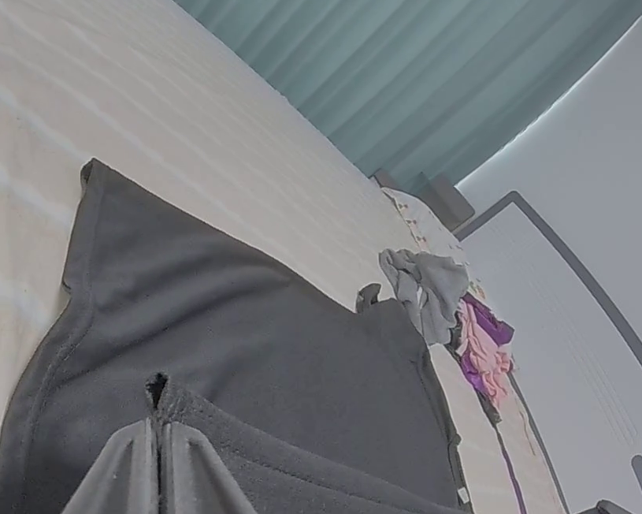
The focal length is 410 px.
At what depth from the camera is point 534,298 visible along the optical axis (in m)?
1.647

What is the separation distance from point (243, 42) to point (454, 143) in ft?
3.911

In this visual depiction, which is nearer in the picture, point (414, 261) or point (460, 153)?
point (414, 261)

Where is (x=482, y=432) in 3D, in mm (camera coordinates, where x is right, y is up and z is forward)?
(344, -348, 831)

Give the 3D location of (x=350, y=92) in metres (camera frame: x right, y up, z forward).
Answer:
(0.164, 0.730, 1.826)

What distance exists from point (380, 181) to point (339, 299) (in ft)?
5.272

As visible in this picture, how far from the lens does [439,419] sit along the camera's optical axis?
61.1cm

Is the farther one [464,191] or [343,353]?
[464,191]

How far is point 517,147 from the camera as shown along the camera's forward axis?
7.067ft

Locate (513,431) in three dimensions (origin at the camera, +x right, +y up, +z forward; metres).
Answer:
(0.519, -0.440, 1.048)

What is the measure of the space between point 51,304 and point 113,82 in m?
0.319

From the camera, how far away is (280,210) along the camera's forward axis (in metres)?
0.570

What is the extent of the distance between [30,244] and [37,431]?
10.8 centimetres

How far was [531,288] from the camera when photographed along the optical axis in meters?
1.678

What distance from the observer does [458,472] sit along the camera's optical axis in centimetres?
57.4

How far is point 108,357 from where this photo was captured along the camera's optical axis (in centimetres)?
19.2

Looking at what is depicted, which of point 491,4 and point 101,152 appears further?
point 491,4

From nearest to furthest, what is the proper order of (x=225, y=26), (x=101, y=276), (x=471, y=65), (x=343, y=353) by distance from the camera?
1. (x=101, y=276)
2. (x=343, y=353)
3. (x=225, y=26)
4. (x=471, y=65)

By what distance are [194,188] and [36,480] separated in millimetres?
318

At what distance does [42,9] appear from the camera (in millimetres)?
359

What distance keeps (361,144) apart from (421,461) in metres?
1.734

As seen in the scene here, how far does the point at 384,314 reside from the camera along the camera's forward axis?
0.617 m

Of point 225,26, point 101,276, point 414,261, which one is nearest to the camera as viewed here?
point 101,276
